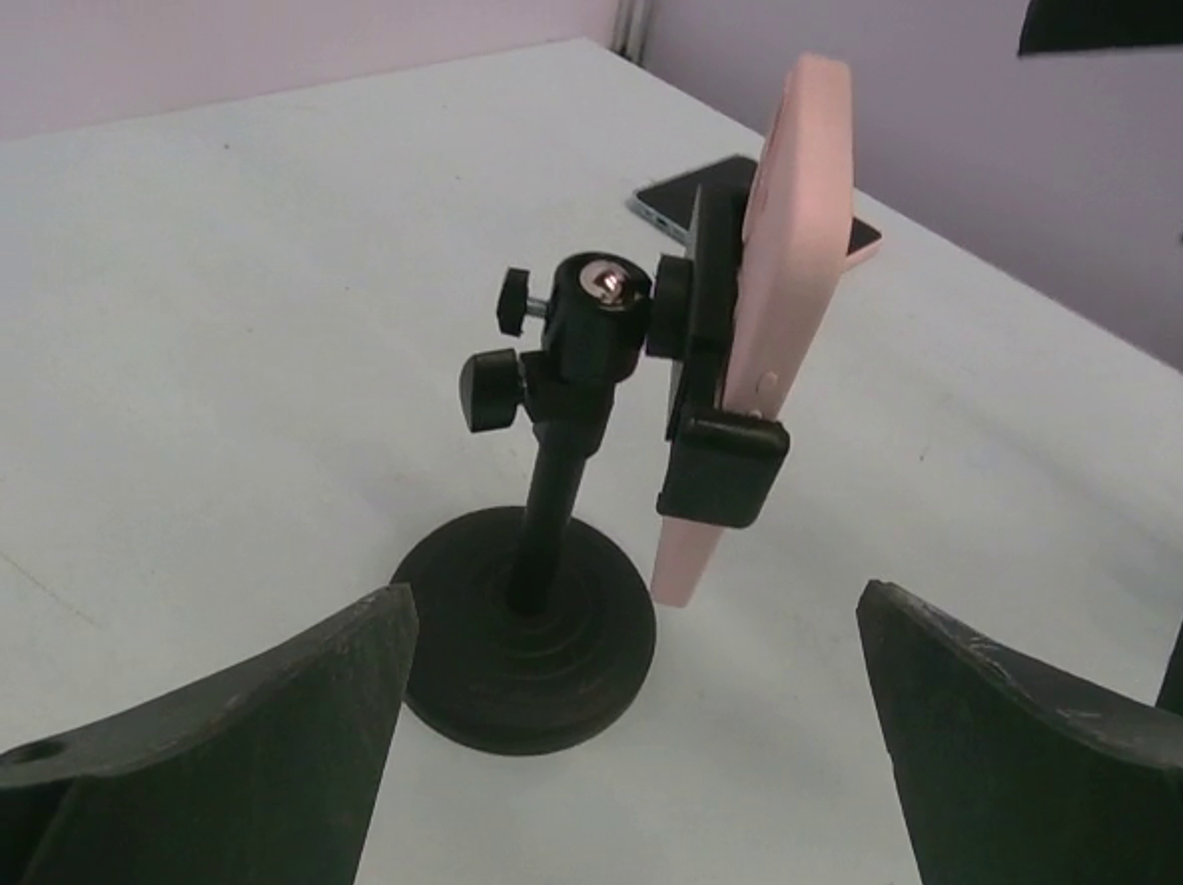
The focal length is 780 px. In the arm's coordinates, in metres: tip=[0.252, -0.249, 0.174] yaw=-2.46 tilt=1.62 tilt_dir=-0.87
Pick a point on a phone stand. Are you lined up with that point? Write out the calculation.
Phone stand: at (533, 608)
Where the gripper would land if lowered vertically: (542, 858)
Gap right in the image ≈ -0.014 m
Gap up in the image ≈ 0.090 m
Image right, in the arm's axes = (cos(yaw), sin(yaw)) = (cos(-2.46), sin(-2.46)) = (-0.777, -0.630)
Image up, in the arm's axes = (-sin(yaw), cos(yaw)) = (0.630, -0.777)
Move = gap right × image right + gap up × image up = -0.014 × (-0.777, -0.630) + 0.090 × (0.630, -0.777) = (0.068, -0.061) m
New position = tip + move = (0.252, -0.249) + (0.068, -0.061) = (0.320, -0.310) m
Length of the move = √(0.068² + (-0.061)²) = 0.091 m
Lined up (within 0.02 m)? 0.091 ≥ 0.02, so no
